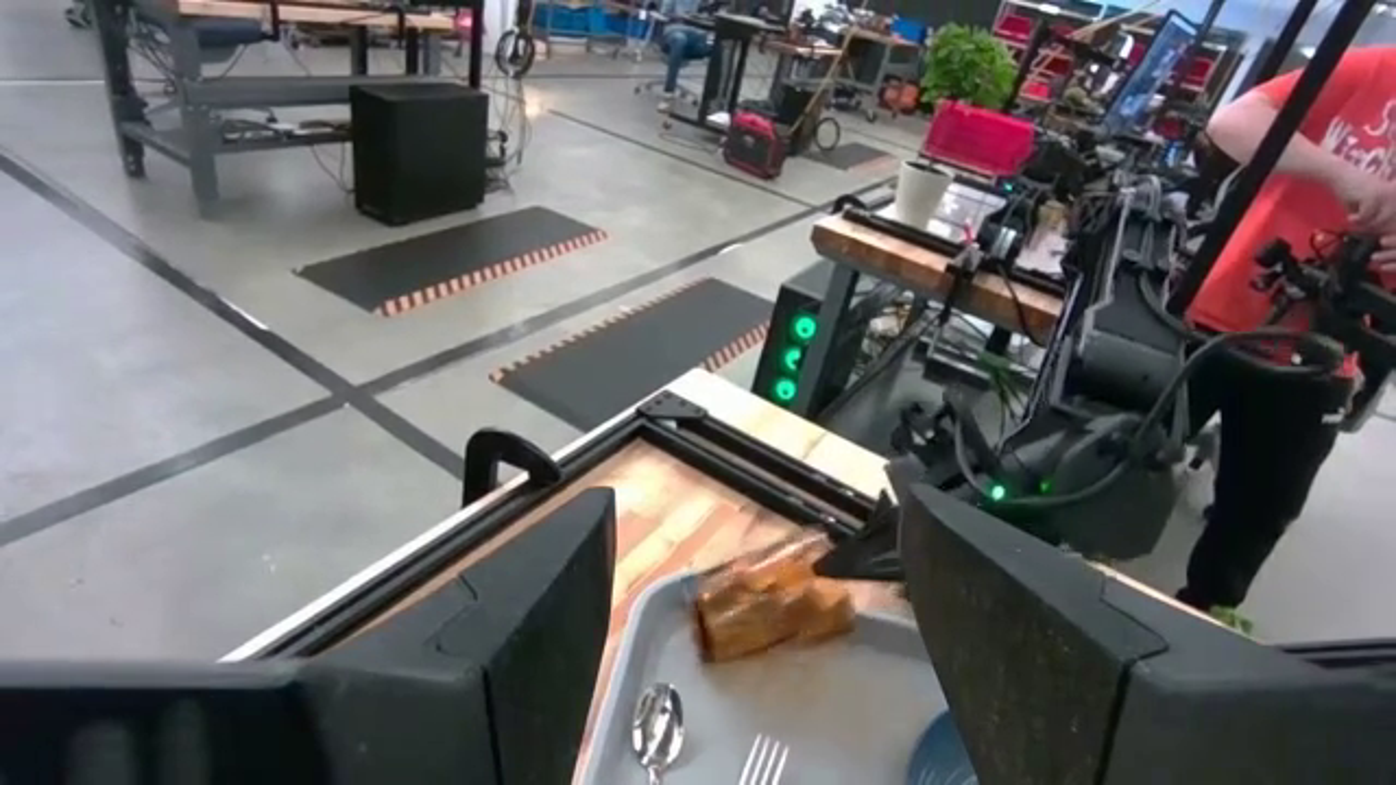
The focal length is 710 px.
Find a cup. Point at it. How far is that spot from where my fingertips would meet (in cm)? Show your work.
Where the fingertips would meet: at (768, 521), depth ≈ 11.0 cm
Cup: at (923, 184), depth ≈ 184.3 cm
Ahead = object depth − fingertip depth = 184.3 − 11.0 = 173.3 cm
Right of the fingertips ≈ 56.8 cm
Down from the fingertips ≈ -57.8 cm
Distance = √(ahead² + right² + down²) = √(173.3² + 56.8² + (-57.8)²) = 191.3 cm
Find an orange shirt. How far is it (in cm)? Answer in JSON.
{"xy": [1288, 210], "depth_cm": 137.1}
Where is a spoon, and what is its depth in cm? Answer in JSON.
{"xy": [657, 727], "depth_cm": 48.6}
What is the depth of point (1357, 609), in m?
2.253
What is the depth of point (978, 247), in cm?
160.7
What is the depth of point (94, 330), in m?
2.201
